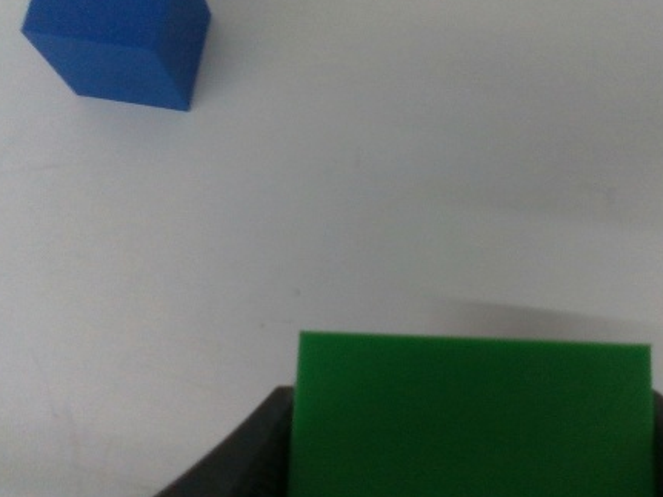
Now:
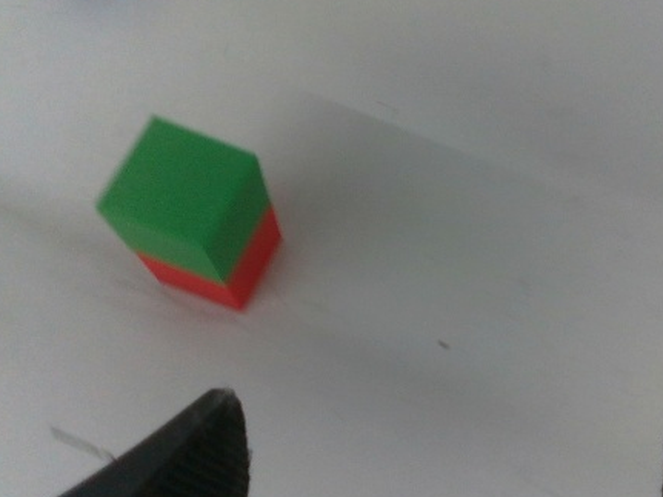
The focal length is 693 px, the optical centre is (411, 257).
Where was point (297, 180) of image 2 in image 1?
[513, 323]
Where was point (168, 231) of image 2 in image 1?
out of view
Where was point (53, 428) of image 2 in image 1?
out of view
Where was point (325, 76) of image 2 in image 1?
[488, 149]
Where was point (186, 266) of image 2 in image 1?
out of view
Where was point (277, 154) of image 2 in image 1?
[471, 290]
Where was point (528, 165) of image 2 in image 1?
out of view
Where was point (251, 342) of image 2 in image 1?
out of view
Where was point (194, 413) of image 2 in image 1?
on the gripper
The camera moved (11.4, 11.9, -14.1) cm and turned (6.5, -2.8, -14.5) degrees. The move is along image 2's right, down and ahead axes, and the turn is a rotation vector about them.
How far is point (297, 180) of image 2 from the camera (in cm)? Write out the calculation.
Same point in image 1: (513, 323)
Lens distortion: small
Without the rotation = (513, 323) rotated by (-6.5, 2.8, 14.5) degrees = (519, 432)
Shift in y = 432 - 180 = 252 px
Pixels from centre = 432 - 257 = 175 px
Depth = (focal length * move down - pixels from centre * move ahead) / shift = (693 * 11.9 - 175 * (-14.1)) / 252 = (8246.7 - (-2467.5)) / 252 = 10714.2 / 252 = 42.5 cm
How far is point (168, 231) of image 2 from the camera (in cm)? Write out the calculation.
Same point in image 1: out of view, so can't triangulate
Depth by eye: about 29.8 cm
